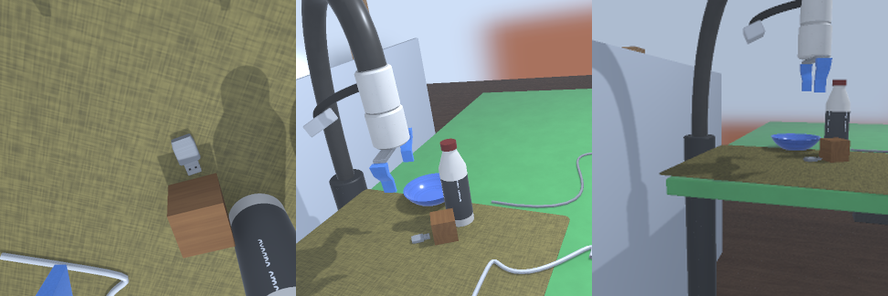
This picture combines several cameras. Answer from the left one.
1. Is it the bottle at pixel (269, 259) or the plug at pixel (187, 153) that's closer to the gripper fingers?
bottle
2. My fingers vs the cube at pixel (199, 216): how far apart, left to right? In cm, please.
right by 1.1
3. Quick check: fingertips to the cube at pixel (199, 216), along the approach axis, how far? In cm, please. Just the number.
9.8
